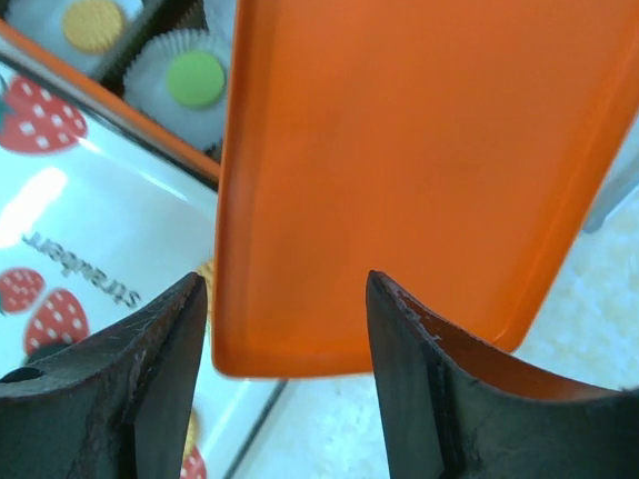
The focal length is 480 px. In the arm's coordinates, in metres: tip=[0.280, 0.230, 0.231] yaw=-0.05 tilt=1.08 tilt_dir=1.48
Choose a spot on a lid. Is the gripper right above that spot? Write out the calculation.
Lid: at (447, 67)
Where the gripper would land: (275, 295)
Error right in the image ≈ 0.074 m
Error up in the image ≈ 0.100 m
Image right, in the arm's axes = (cos(yaw), sin(yaw)) = (cos(-0.05), sin(-0.05)) = (0.999, -0.050)
Image up, in the arm's axes = (-sin(yaw), cos(yaw)) = (0.050, 0.999)
Move = error right × image right + error up × image up = 0.074 × (0.999, -0.050) + 0.100 × (0.050, 0.999) = (0.079, 0.096) m
Goal = tip + move = (0.280, 0.230) + (0.079, 0.096) = (0.359, 0.326) m
Distance to move = √(0.079² + 0.096²) = 0.124 m
Lined up (within 0.02 m)? 0.124 ≥ 0.02, so no
